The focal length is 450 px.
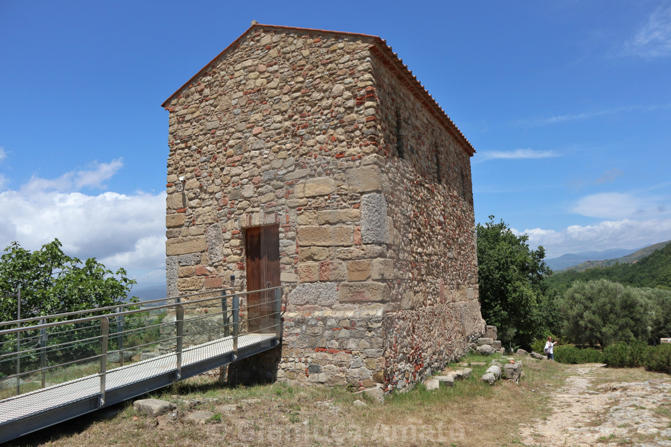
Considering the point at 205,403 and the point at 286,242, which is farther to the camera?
the point at 286,242

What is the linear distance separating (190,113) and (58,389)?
21.7 feet

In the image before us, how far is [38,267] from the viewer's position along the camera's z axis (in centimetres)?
1239

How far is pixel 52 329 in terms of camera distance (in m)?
6.04

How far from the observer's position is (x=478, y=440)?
616 cm

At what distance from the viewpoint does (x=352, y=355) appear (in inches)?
301

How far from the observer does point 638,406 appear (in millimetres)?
7719

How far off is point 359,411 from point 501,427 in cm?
217

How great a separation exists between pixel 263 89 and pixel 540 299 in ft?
69.7

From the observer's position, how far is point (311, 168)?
8531 mm

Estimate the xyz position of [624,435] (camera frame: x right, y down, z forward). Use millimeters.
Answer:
(4038, 2971, 6230)

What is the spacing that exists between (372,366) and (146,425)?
3.57 meters

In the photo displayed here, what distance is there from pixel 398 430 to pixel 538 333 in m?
19.2

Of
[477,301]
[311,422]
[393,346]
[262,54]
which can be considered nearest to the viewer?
[311,422]

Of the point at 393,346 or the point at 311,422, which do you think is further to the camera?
the point at 393,346

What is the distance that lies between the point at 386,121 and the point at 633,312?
87.4ft

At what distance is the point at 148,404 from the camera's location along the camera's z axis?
5.79 metres

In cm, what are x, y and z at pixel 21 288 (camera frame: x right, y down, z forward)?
(-845, 174, 1202)

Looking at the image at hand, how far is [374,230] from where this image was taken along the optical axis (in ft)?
25.7

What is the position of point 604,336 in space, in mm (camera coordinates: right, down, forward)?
(16555, 6961, 27422)

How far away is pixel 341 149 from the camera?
27.1 ft

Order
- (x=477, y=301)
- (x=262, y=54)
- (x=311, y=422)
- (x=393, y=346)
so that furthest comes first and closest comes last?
(x=477, y=301), (x=262, y=54), (x=393, y=346), (x=311, y=422)
